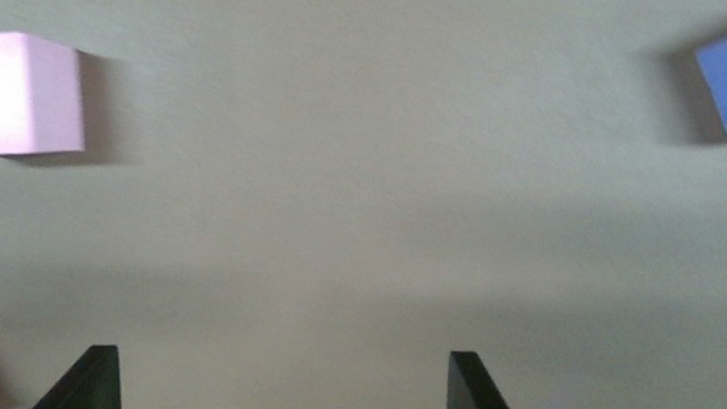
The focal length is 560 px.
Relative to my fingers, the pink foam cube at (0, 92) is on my left.
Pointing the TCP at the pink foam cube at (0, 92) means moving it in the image up.
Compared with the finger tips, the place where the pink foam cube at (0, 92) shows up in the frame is higher.
